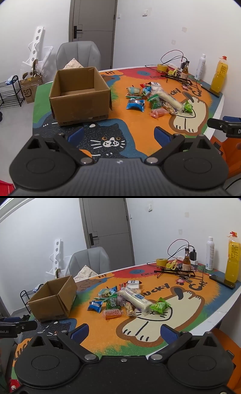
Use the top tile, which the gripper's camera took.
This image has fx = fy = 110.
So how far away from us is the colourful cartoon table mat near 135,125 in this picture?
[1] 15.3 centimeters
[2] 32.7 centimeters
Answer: [2]
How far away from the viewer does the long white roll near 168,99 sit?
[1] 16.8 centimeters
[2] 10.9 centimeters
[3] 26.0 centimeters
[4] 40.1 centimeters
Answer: [4]
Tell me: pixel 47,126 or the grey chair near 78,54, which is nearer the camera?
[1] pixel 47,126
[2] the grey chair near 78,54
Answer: [1]
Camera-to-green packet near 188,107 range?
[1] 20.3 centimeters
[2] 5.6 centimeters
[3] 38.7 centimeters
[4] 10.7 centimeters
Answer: [3]
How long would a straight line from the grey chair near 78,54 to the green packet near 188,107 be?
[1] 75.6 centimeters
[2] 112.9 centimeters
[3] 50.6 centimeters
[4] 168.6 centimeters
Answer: [2]
